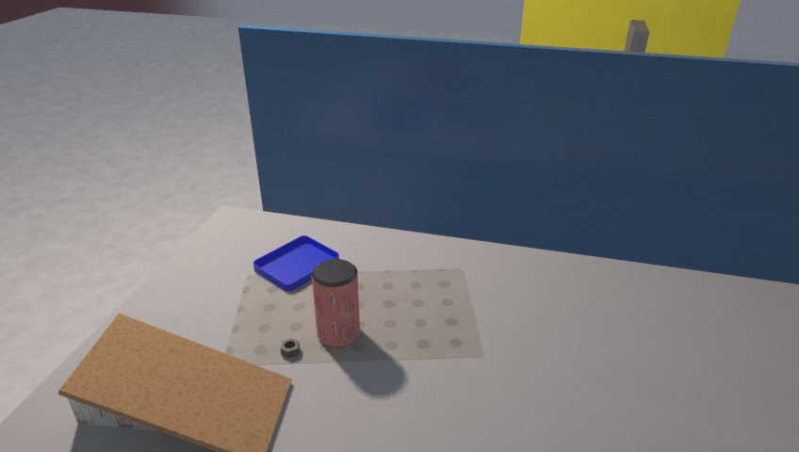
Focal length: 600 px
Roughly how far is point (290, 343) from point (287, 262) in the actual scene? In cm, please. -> around 22 cm
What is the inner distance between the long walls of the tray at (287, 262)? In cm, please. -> around 10 cm
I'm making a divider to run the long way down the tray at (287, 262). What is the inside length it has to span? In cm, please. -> around 12 cm
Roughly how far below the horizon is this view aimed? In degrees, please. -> around 32°
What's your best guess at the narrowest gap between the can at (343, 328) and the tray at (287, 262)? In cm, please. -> around 11 cm
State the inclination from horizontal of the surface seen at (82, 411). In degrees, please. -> around 90°
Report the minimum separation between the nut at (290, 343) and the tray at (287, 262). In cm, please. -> around 13 cm
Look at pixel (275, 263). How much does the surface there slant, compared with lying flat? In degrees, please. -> around 1°
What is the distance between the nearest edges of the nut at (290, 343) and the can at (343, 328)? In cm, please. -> around 3 cm
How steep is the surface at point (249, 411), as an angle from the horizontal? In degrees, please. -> around 23°
